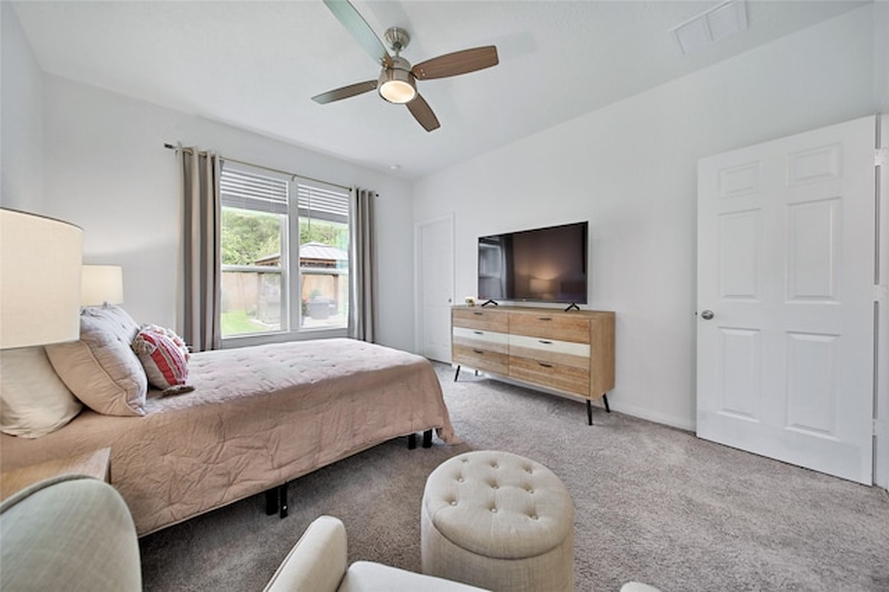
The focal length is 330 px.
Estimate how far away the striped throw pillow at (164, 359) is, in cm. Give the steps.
Edges: (160, 327), (160, 390)
Real size ~ 32.2 cm
Apparent size = 390 - 327 = 63 px
Distance = focal length * real size / apparent size = 330 * 32.2 / 63 = 168.7 cm
